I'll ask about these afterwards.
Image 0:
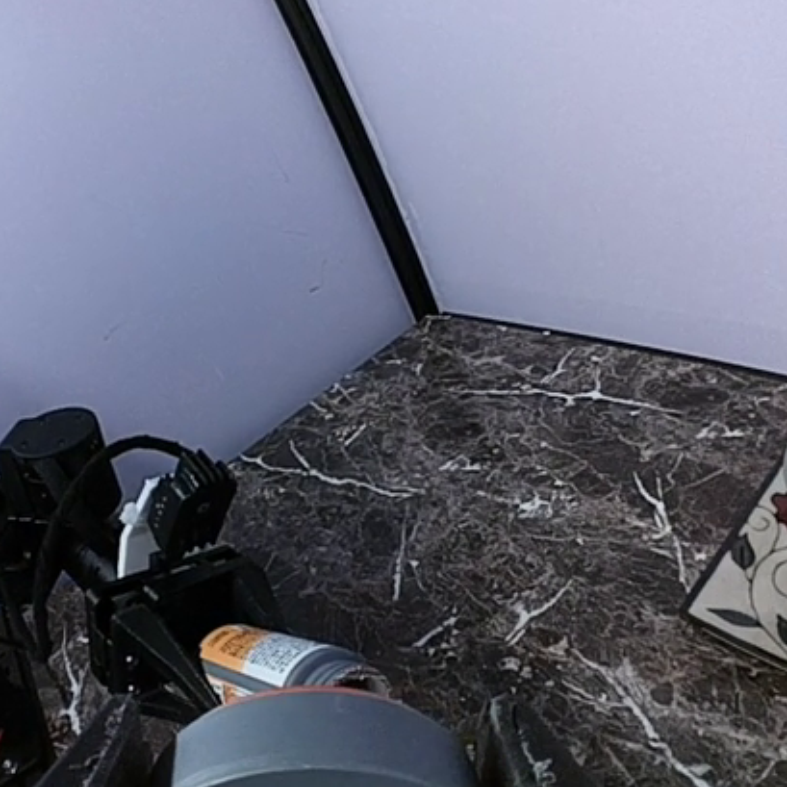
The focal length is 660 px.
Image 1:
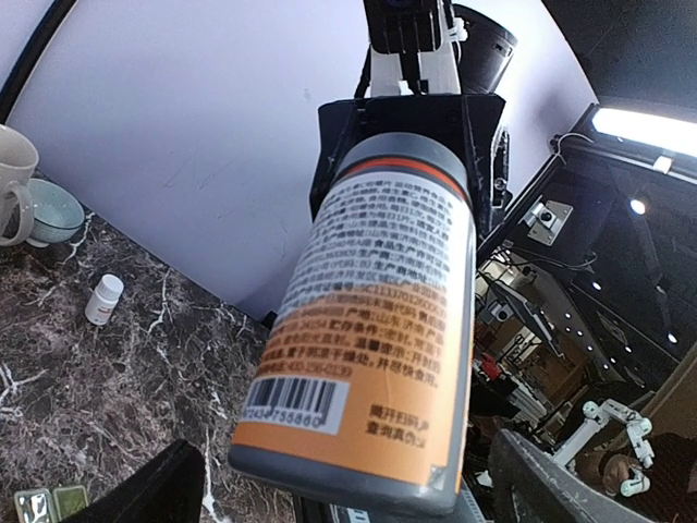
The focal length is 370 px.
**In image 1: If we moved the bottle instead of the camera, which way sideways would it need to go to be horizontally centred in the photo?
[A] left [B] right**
B

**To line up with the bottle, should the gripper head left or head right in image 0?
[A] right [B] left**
B

